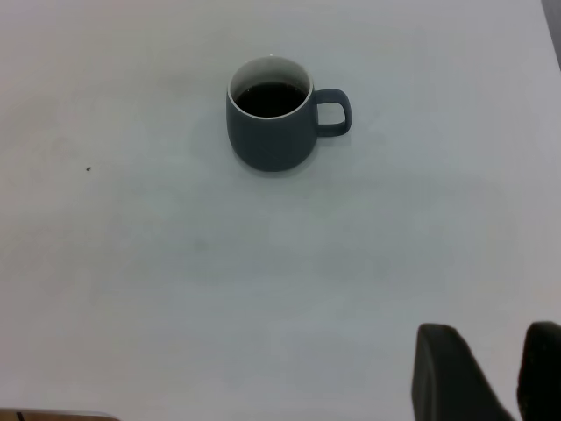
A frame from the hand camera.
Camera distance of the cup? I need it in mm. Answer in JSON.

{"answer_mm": 518}

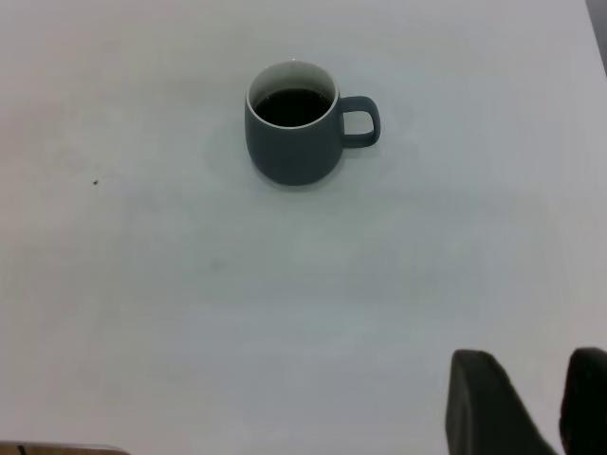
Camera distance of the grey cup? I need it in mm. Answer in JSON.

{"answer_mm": 524}

